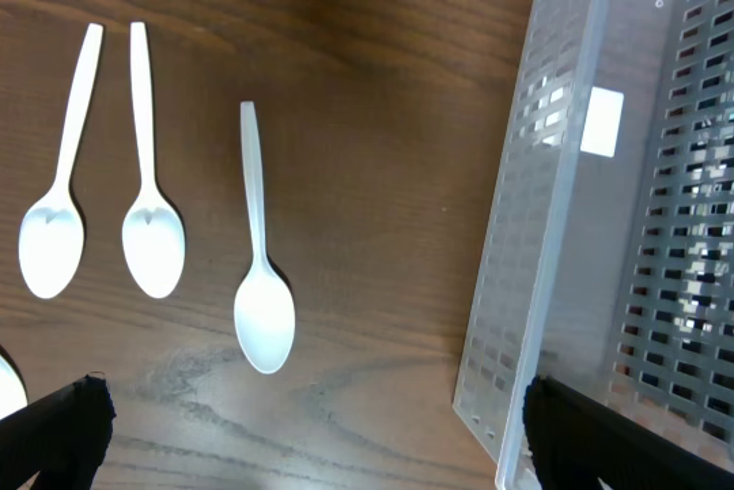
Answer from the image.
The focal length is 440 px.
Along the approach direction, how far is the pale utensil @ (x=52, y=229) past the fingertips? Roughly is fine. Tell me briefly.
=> Approx. 173 millimetres.
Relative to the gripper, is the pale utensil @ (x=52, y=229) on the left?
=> yes
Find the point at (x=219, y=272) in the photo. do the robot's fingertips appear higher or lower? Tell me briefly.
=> The robot's fingertips are lower in the photo.
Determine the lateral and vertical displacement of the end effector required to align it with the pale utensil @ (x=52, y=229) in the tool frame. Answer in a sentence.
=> Move the gripper 159 millimetres to the left and 36 millimetres down.
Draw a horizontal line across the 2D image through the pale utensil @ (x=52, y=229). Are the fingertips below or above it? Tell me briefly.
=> The fingertips appear below the pale utensil @ (x=52, y=229) in the 2D image.
